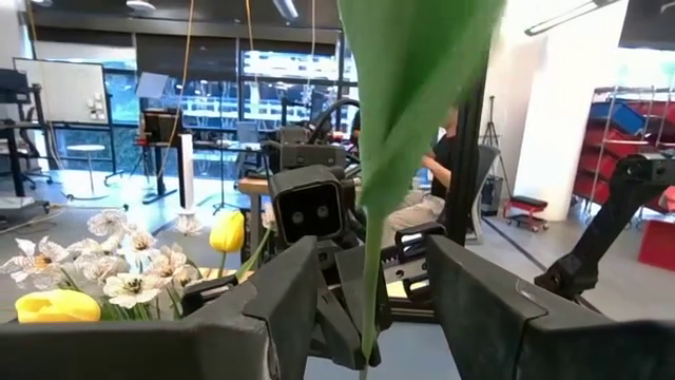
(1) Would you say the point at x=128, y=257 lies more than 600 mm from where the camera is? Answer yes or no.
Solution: no
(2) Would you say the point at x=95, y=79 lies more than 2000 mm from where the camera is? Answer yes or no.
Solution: yes
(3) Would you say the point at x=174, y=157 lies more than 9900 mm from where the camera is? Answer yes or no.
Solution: no
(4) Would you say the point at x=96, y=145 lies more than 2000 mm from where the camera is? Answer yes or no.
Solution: yes
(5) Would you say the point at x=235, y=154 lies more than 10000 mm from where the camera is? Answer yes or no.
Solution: no
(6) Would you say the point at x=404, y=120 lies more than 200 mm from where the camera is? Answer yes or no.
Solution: no
